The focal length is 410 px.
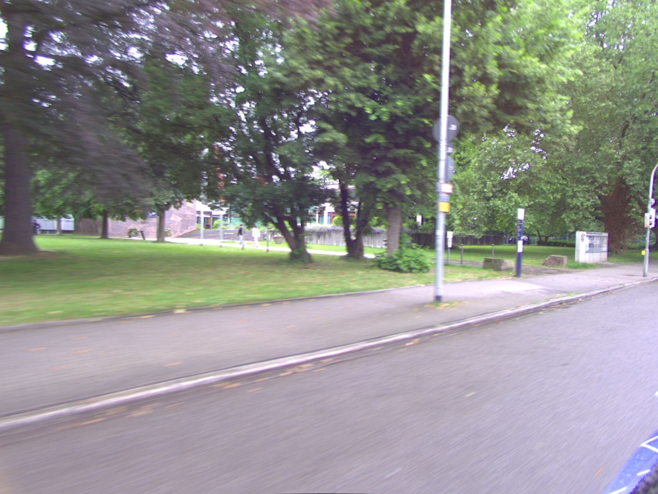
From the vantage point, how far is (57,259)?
46.1 feet

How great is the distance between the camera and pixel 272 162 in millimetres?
16914

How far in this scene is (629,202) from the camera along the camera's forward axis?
30199 millimetres

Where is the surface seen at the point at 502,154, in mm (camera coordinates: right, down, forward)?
(11755, -6061, 27736)

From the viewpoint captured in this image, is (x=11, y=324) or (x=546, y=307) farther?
(x=546, y=307)

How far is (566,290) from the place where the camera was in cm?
1232

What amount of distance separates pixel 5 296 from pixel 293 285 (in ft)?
18.7

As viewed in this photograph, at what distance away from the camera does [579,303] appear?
35.1 ft

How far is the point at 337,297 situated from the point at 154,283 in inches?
171

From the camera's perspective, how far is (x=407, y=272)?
13.8 metres

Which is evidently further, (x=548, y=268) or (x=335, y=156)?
(x=548, y=268)

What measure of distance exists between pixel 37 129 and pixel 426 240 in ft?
115

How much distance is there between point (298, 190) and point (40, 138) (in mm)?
7393

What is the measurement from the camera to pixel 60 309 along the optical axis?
6.36 meters

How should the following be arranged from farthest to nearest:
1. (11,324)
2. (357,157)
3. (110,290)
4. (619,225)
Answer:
(619,225)
(357,157)
(110,290)
(11,324)

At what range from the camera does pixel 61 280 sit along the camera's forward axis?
32.7ft

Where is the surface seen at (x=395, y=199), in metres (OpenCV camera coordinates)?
(2.31, -1.59, 14.27)

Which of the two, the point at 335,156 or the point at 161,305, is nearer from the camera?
the point at 161,305

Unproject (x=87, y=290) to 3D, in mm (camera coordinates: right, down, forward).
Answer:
(-4837, 846, 8147)

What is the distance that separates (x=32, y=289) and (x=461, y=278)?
1140 centimetres

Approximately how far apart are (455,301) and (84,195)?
20.8m

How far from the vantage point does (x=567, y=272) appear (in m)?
18.4

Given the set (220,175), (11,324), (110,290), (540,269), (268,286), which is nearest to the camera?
(11,324)
